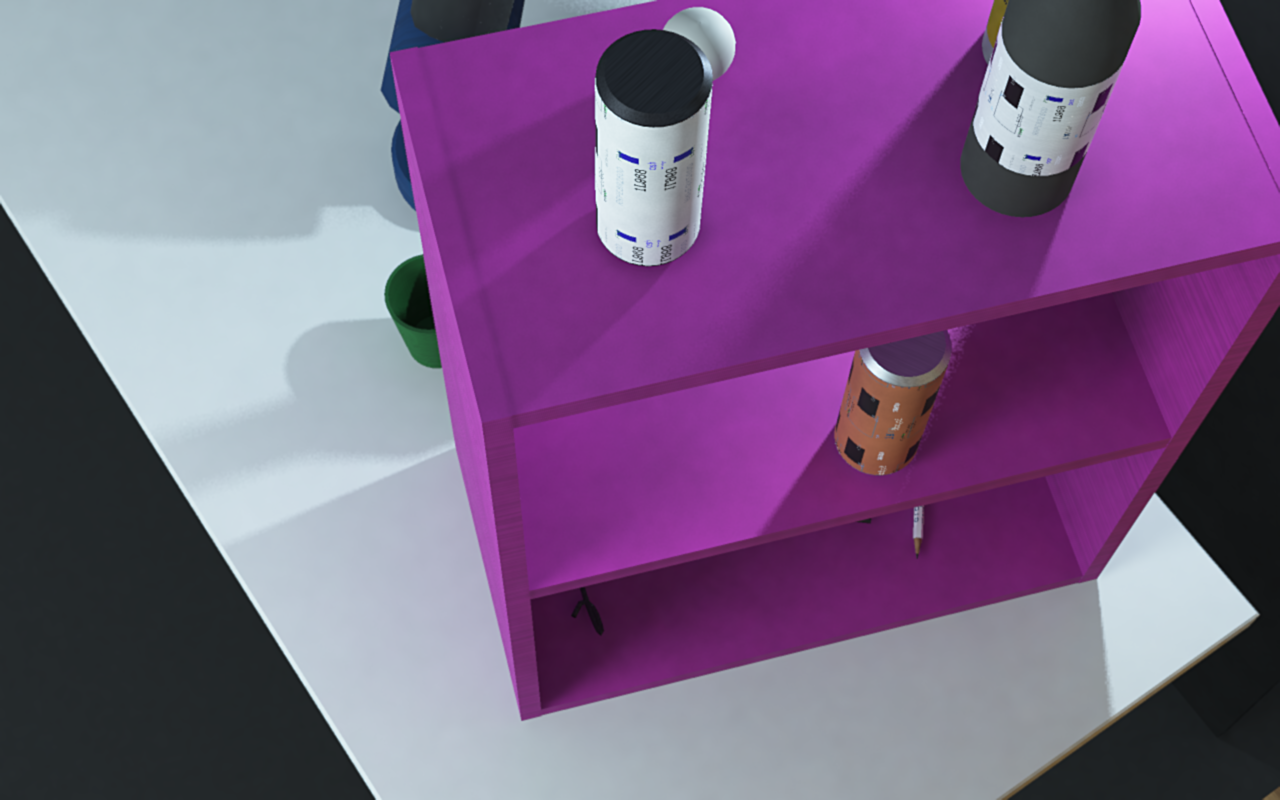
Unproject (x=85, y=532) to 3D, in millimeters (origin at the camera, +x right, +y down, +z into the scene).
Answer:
(-694, 166, 2413)

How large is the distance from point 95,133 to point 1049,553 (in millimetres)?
851

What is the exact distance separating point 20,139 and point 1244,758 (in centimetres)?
157.0

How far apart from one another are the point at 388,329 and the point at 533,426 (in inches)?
14.16

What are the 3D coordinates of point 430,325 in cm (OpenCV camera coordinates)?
(-16.7, -5.9, 153.5)

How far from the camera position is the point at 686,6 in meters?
1.048

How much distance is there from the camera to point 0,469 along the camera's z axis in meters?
2.448

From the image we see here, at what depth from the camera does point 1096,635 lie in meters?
1.437

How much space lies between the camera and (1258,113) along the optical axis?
102.4 cm

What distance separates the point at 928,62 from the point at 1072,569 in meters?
0.539

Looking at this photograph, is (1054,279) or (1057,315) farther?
(1057,315)

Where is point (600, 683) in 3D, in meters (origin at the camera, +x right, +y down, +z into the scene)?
(-0.029, 0.206, 1.399)

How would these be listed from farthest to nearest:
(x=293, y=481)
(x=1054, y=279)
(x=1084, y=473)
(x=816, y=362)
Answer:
(x=293, y=481) > (x=1084, y=473) > (x=816, y=362) > (x=1054, y=279)

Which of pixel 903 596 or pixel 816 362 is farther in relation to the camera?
pixel 903 596

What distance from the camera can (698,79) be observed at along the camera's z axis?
86.5cm

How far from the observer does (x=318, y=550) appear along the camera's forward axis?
1.455 m

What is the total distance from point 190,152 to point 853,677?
2.288 ft

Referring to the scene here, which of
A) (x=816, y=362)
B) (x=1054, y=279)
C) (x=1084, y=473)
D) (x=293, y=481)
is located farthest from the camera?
(x=293, y=481)

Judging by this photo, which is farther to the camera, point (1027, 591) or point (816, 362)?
point (1027, 591)

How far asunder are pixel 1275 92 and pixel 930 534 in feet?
1.596

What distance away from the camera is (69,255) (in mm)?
1562

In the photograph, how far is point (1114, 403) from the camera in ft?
4.023

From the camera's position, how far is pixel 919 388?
108.8 cm
